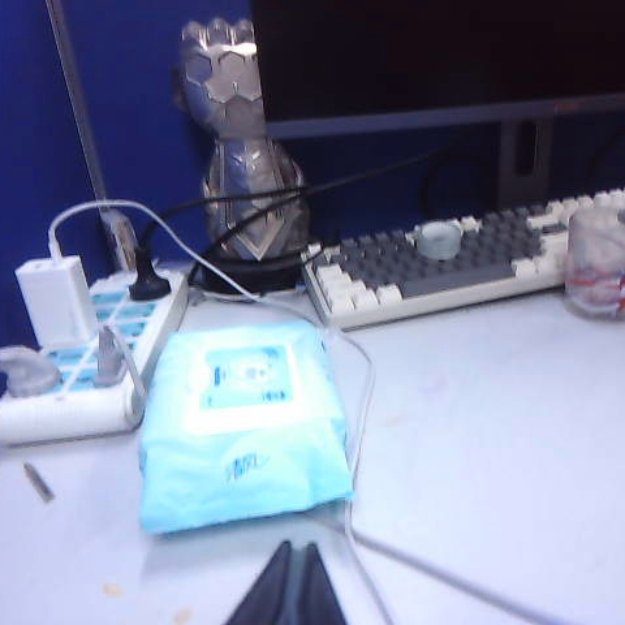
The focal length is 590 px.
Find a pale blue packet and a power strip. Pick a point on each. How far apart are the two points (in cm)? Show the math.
Pale blue packet: at (248, 422), depth ~ 35.0 cm
Power strip: at (86, 358), depth ~ 46.9 cm
Difference across the image ~ 15.2 cm
Depth difference = 46.9 - 35.0 = 11.9 cm
Straight-line distance = sqrt(difference across the image**2 + depth difference**2) = sqrt(15.2**2 + 11.9**2) = 19.3 cm
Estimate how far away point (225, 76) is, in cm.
60.5
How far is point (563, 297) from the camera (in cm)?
59.4
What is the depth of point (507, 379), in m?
0.465
